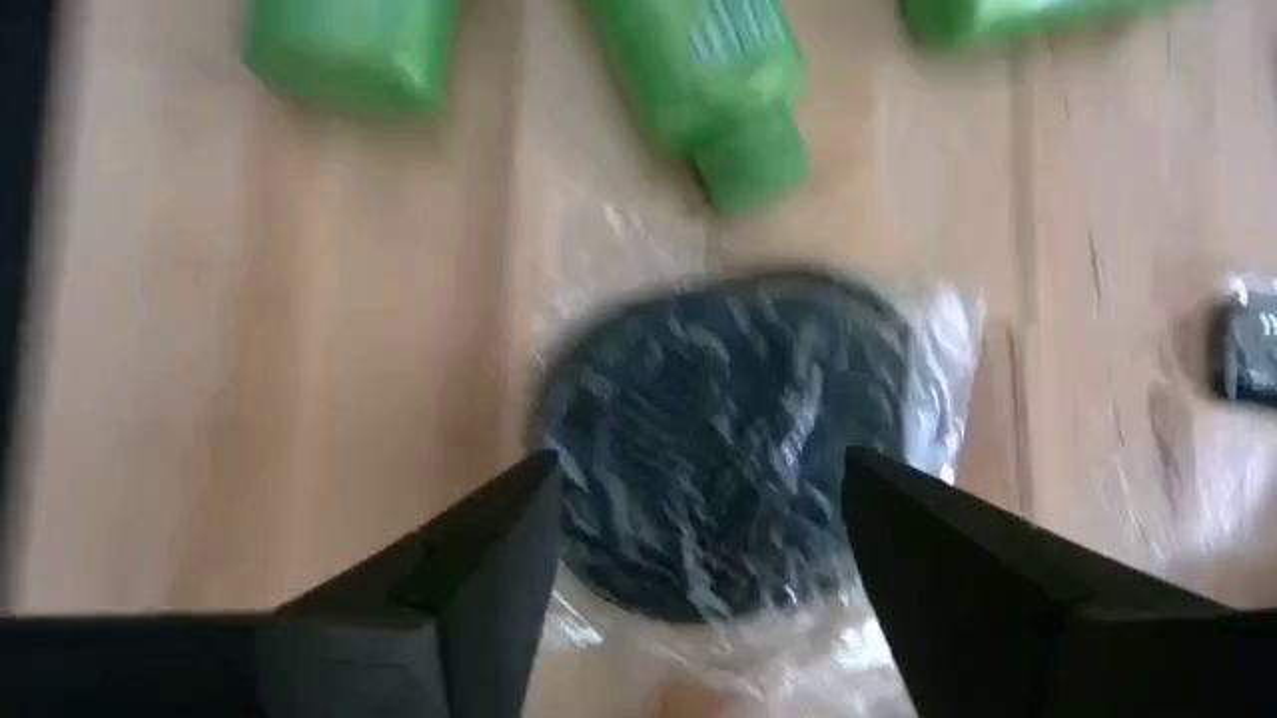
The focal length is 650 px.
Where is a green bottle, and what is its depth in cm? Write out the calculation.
Position in the image: (707, 56)
Endpoints: (642, 117), (796, 48)
Size in pixels = √((796 - 642)² + (117 - 48)²) = 169 px
True size ≈ 3.5 cm
Depth = focal length · true size / size in pixels = 650 · 3.5 / 169 = 13.5 cm
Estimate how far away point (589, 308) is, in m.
0.146
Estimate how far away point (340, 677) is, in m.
0.042
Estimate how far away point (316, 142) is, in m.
0.140
